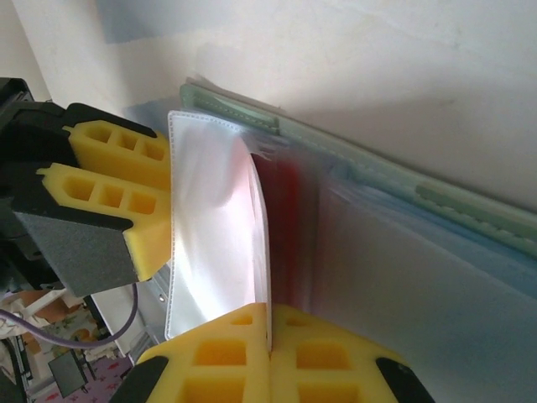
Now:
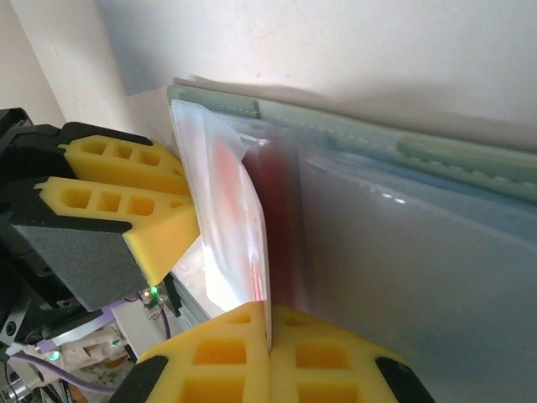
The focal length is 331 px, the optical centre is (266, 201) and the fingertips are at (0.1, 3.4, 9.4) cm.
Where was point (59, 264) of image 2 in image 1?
[52, 252]
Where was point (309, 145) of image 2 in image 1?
[329, 171]
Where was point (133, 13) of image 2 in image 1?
out of view
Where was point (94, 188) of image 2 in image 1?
[97, 179]
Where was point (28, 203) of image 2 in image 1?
[30, 189]
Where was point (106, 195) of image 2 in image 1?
[109, 188]
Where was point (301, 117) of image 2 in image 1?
[322, 142]
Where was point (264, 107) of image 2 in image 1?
[285, 125]
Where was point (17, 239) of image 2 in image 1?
[13, 223]
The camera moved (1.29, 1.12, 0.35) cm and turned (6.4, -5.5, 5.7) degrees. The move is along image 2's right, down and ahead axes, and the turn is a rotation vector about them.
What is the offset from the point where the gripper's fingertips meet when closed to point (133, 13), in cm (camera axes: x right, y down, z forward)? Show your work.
Match in image 1: out of view, so can't triangulate
Estimated depth ≈ 13.2 cm
Right of the camera = (x - centre x) × depth / focal length = (133 - 266) × 13.2 / 331 = -5.3 cm
Down from the camera = (y - centre y) × depth / focal length = (13 - 201) × 13.2 / 331 = -7.5 cm
From the fingertips = (right, down, depth) - fingertips = (-5.3, -7.5, 13.2) - (0.1, 3.4, 9.4) = (-5.4, -10.9, 3.8) cm
Between the fingers? no
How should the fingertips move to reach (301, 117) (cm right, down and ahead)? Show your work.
Match in image 1: (322, 142)
Lens distortion: small
Corrected for the turn = (322, 142) rotated by (-6.4, 5.5, -5.7) degrees = (350, 172)
Parallax in y = 172 - 117 = 55 px
Pixels from centre = 172 - 201 = -29 px
Depth = (focal length × move down - pixels from centre × move ahead) / parallax = (331 × 1.12 - (-29) × 0.35) / 55 = (370.72 - (-10.15)) / 55 = 380.87 / 55 = 6.9 cm
Right of the camera = (x - centre x) × depth / focal length = (301 - 266) × 6.9 / 331 = 0.7 cm
Down from the camera = (y - centre y) × depth / focal length = (117 - 201) × 6.9 / 331 = -1.8 cm
From the fingertips = (right, down, depth) - fingertips = (0.7, -1.8, 6.9) - (0.1, 3.4, 9.4) = (0.6, -5.2, -2.5) cm
Between the fingers? no
